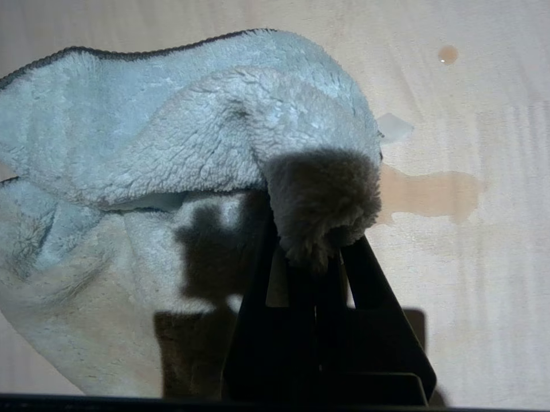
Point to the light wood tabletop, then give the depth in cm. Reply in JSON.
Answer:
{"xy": [535, 229], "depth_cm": 17.8}

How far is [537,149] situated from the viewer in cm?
18.0

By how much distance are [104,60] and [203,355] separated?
12.7 cm

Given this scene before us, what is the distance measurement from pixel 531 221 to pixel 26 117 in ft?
0.747

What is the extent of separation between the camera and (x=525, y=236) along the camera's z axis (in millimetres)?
178

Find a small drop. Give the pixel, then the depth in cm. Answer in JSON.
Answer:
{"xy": [447, 54], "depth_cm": 18.4}

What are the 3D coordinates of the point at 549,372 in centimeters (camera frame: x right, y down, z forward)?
(13.0, 7.9, 17.4)

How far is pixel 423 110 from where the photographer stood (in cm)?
18.2

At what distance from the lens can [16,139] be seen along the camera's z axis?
0.480 feet

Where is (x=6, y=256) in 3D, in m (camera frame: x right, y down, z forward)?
(-0.109, 0.021, 0.150)

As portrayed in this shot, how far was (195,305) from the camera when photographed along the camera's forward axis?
0.157 m

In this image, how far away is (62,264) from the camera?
0.154 metres

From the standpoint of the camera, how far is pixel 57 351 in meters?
0.155

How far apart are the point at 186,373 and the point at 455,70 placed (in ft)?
0.619

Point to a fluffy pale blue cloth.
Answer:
(163, 149)

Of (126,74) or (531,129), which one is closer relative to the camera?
(126,74)

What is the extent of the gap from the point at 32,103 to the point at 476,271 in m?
0.207

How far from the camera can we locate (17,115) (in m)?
0.146

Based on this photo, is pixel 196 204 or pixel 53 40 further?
pixel 53 40

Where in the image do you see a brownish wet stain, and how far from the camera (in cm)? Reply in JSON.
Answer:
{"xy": [431, 193], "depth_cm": 18.0}

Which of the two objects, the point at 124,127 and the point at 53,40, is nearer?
the point at 124,127
